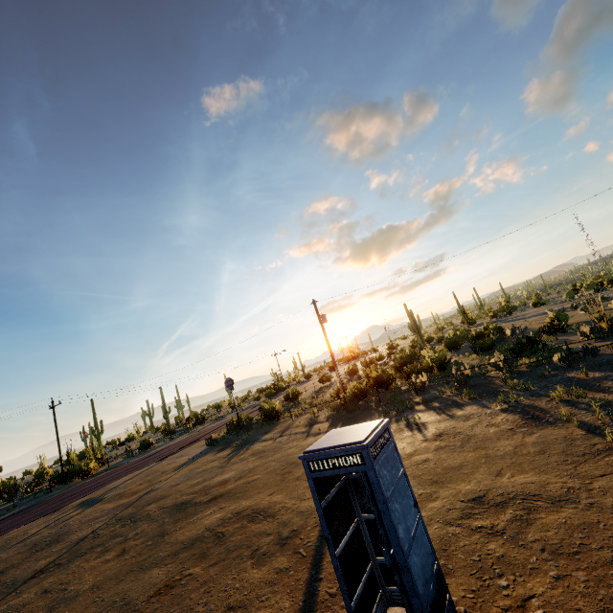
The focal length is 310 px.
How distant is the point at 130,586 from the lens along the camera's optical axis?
768 cm

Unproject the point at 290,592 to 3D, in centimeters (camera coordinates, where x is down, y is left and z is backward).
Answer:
(529, 29, -568)

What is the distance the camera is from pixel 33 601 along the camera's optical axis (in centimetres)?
863

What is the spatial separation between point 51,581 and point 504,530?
42.2ft

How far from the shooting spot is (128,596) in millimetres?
7277

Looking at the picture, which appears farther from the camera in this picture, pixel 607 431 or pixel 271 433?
pixel 271 433

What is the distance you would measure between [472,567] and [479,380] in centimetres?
1431

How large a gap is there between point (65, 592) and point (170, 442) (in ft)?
105

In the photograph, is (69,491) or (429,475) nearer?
(429,475)

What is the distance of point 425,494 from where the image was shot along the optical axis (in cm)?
747

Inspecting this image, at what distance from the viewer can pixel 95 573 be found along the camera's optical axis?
358 inches

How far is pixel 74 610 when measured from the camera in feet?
24.8

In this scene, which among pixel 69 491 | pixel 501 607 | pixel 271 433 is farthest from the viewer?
pixel 69 491

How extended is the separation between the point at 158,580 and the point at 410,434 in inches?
360

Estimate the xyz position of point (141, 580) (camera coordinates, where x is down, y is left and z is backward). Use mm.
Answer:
(6960, 4190, -7773)

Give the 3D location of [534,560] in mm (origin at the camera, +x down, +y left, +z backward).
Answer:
(3850, -3459, -4641)

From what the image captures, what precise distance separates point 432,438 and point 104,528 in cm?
1377

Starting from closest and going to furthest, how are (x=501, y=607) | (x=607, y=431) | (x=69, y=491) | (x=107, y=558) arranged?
(x=501, y=607) < (x=607, y=431) < (x=107, y=558) < (x=69, y=491)

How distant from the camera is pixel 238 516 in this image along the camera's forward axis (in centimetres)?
960

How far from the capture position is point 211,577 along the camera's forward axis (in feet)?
22.9

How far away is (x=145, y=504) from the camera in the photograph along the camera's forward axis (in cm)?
1411

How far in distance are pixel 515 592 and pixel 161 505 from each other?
13.6m

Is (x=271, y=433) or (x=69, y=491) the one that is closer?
(x=271, y=433)
